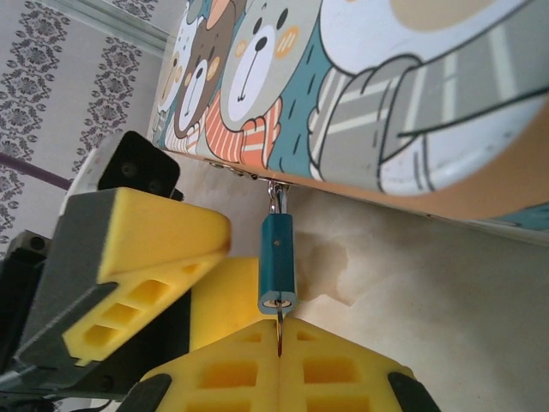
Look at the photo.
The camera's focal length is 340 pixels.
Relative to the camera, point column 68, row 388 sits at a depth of 12.1 centimetres.
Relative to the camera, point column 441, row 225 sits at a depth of 10.9 centimetres.
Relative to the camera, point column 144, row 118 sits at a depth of 69.9 centimetres.
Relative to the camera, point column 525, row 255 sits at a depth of 8.8 centimetres.
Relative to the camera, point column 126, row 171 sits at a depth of 17.9 centimetres.
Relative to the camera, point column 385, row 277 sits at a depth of 12.2 centimetres.
